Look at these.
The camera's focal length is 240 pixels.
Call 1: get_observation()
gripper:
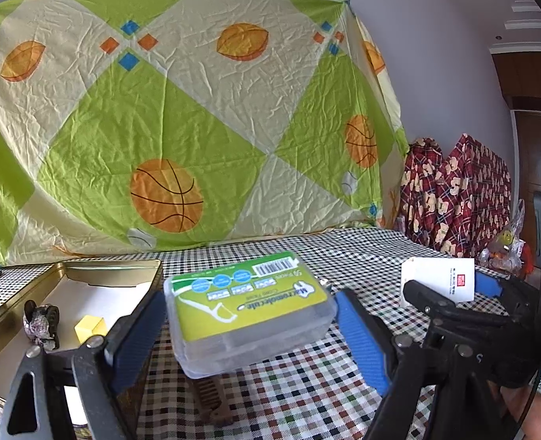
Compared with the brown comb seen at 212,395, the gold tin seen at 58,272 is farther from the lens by 0.128 m.
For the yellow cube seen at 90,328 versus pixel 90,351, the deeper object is the yellow cube seen at 90,328.
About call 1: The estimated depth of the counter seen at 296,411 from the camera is 0.145 m.
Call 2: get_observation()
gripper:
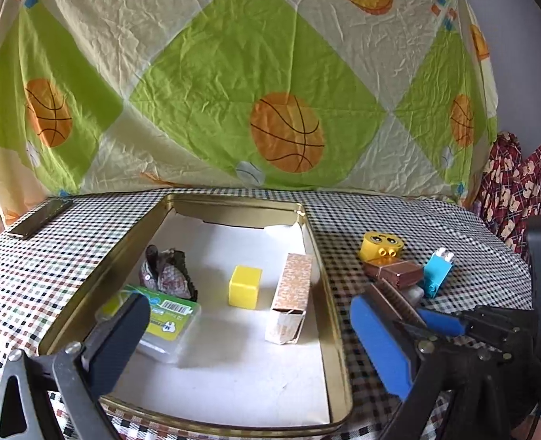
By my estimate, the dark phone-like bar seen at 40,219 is 0.304 m from the camera.
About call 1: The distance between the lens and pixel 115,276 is 0.315 m.
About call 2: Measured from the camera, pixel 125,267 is 0.216 m away.
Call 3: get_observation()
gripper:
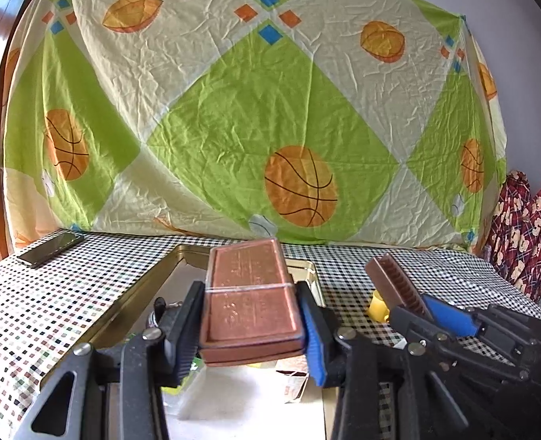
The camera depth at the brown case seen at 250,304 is 0.101 m.
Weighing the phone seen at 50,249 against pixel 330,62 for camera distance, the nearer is the phone seen at 50,249.
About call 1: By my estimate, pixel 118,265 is 0.316 m from the camera.
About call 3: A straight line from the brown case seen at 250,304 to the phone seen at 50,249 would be 0.470 m long.
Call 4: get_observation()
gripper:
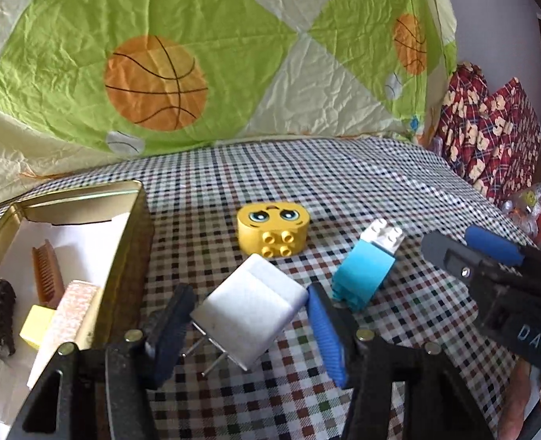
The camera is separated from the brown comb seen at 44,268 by 0.142 m.
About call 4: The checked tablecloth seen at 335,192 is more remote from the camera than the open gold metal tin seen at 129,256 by 0.158 m.
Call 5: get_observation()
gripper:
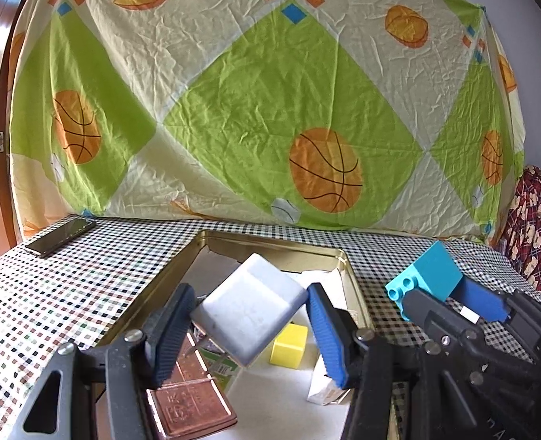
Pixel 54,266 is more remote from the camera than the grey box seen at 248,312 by 0.148 m.
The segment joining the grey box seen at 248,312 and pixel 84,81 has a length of 0.531 m.
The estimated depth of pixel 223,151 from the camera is 0.420 m.
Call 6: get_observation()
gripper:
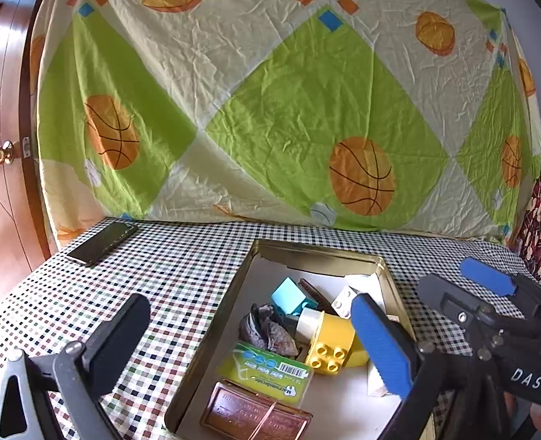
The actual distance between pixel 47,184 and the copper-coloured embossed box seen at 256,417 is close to 0.621 m.
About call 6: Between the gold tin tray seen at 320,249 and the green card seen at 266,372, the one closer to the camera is the green card.
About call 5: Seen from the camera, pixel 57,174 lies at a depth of 0.380 m.
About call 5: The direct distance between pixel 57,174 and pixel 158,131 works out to 0.273 m.
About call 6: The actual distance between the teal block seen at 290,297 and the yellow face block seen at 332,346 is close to 0.085 m.
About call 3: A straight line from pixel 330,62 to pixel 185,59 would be 0.287 m long.
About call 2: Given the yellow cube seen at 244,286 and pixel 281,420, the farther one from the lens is the yellow cube seen at 244,286.
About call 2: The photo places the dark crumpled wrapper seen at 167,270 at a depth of 0.199 m.
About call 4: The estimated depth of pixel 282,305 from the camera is 0.106 m.
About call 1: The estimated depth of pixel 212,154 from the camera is 0.495 m.
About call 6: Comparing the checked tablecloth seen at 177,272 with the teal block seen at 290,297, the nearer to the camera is the teal block.
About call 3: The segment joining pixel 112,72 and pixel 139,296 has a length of 0.437 m.
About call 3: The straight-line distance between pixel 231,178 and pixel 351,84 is 0.321 m.
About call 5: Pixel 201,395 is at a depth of 0.106 m.
